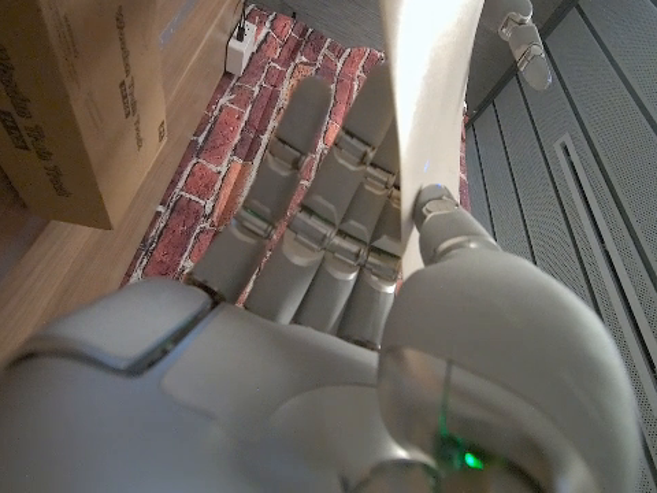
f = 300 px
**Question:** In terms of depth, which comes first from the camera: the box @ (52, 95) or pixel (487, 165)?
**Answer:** the box @ (52, 95)

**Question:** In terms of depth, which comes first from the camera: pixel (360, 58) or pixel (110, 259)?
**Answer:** pixel (110, 259)

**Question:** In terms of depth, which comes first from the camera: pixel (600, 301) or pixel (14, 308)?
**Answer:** pixel (14, 308)

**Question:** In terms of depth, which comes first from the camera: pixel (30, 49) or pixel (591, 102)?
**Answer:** pixel (30, 49)

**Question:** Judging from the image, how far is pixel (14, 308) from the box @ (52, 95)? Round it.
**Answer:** 22cm

